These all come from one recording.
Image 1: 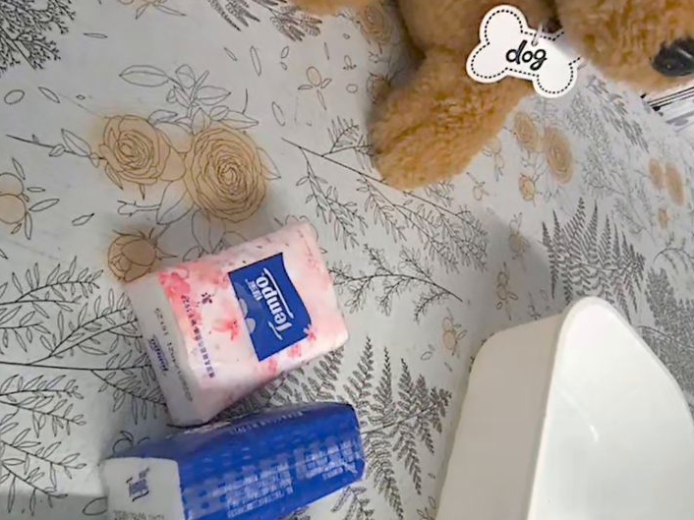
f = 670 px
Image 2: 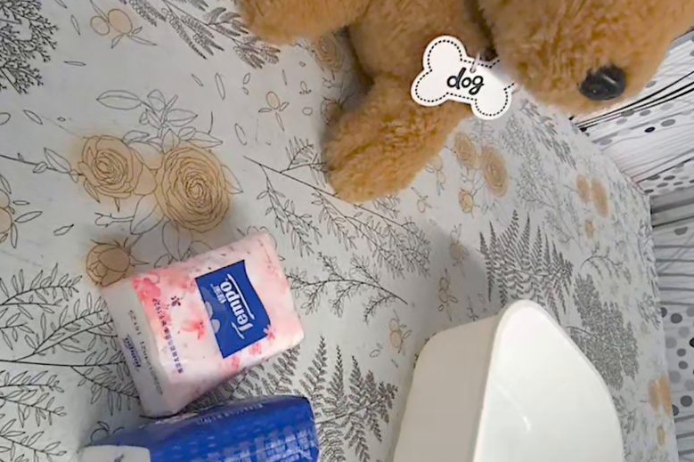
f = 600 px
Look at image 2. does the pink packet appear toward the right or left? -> left
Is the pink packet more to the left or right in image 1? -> left
